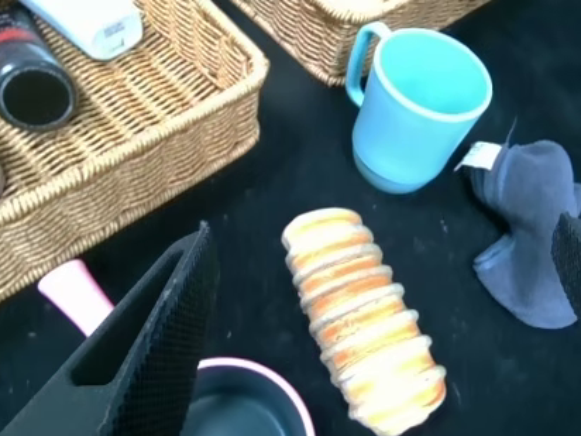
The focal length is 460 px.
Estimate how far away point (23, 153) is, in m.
0.297
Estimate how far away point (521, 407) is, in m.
0.297
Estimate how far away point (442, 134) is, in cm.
29.0
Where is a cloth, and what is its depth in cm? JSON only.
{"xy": [528, 189], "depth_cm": 32.4}
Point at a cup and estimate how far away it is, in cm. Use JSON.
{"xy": [405, 143], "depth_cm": 30.3}
